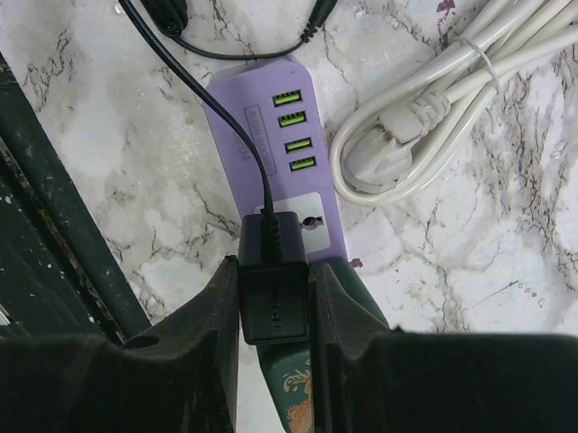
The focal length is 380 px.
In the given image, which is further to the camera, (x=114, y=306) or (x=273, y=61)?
(x=114, y=306)

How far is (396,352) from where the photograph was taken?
3.3 cm

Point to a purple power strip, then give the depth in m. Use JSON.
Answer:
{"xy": [268, 139], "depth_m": 0.175}

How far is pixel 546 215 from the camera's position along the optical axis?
246mm

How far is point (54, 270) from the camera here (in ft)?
0.753

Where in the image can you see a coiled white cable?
(443, 110)

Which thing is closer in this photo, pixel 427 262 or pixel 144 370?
pixel 144 370

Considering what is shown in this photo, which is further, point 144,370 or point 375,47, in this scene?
point 375,47

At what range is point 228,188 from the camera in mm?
216

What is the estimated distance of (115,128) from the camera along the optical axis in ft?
0.641

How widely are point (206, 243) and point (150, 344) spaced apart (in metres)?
0.158

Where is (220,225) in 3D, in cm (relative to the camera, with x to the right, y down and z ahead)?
(-4.0, 0.5, 22.5)

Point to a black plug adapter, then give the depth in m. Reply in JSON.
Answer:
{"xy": [272, 306], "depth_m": 0.135}

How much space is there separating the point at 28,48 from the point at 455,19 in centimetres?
20.4

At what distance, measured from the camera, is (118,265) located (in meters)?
0.237

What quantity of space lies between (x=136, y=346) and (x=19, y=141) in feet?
0.585

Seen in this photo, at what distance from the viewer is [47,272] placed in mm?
230

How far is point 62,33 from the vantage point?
17.5 centimetres

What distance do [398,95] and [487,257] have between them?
0.140 meters

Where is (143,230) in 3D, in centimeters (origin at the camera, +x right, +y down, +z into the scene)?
(-8.4, 0.8, 22.2)
